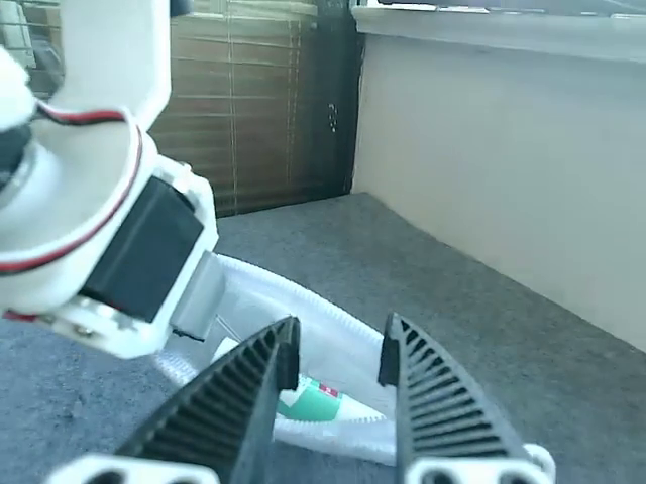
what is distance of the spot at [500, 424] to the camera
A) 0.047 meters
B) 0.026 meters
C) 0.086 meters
C)

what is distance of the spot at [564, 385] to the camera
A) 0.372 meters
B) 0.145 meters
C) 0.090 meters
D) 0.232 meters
A)

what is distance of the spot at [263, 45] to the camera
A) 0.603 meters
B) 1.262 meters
A)

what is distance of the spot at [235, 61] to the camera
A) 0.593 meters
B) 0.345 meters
A)

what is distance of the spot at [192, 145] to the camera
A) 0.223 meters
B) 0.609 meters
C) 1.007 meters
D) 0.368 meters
B)

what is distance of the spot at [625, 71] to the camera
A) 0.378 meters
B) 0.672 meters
A)

